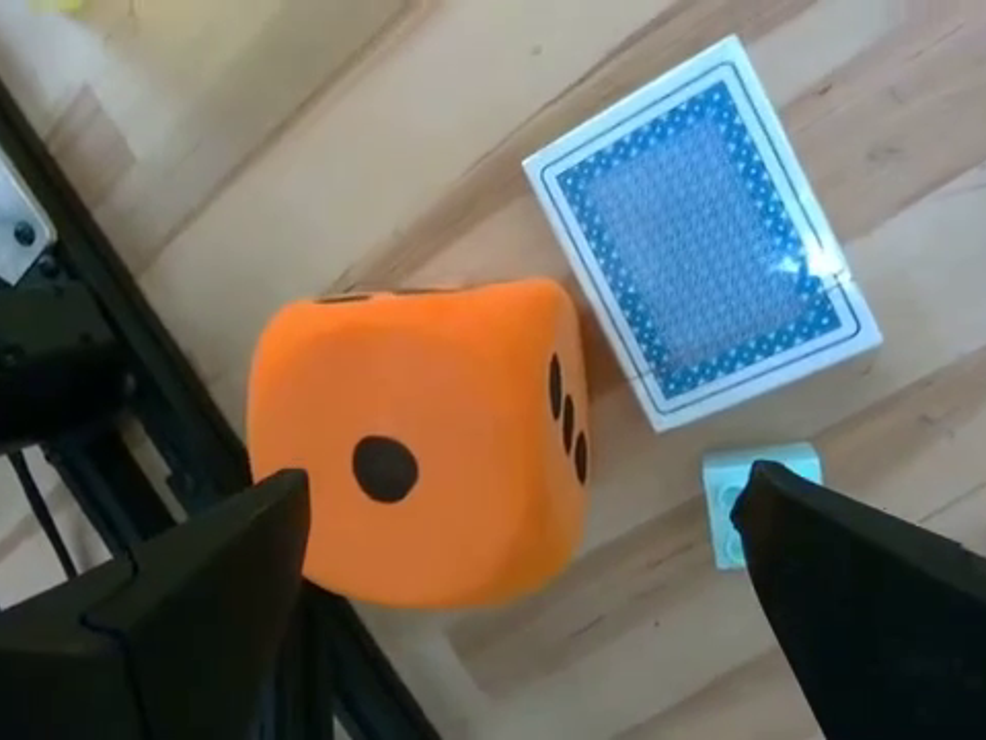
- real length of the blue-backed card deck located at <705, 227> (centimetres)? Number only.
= 9.2
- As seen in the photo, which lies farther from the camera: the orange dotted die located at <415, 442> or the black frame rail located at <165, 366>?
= black frame rail
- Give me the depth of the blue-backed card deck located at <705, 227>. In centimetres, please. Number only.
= 18.5
